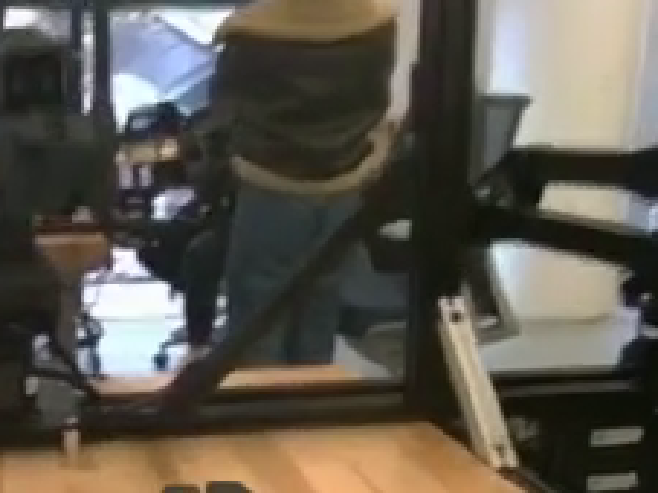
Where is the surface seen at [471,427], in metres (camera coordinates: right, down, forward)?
(0.109, 0.145, 0.771)

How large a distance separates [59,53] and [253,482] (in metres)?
0.329

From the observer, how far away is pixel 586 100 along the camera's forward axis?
453.7 centimetres

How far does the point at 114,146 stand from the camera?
59.0 centimetres

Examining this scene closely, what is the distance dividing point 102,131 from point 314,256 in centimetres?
26.0

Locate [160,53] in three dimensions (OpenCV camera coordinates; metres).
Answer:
(-0.781, -0.882, 4.373)

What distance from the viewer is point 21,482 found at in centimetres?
64.9

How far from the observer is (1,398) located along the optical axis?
2.353ft

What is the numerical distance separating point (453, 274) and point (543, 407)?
0.508 feet

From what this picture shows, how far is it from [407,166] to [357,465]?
244 mm

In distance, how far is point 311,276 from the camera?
2.583 ft

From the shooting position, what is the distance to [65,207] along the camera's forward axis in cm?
54.7

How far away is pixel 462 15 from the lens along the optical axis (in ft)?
2.591

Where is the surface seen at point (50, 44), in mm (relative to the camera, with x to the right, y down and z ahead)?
(-178, -130, 596)

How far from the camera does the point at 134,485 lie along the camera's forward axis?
0.657 meters

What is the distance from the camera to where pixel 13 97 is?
590 mm
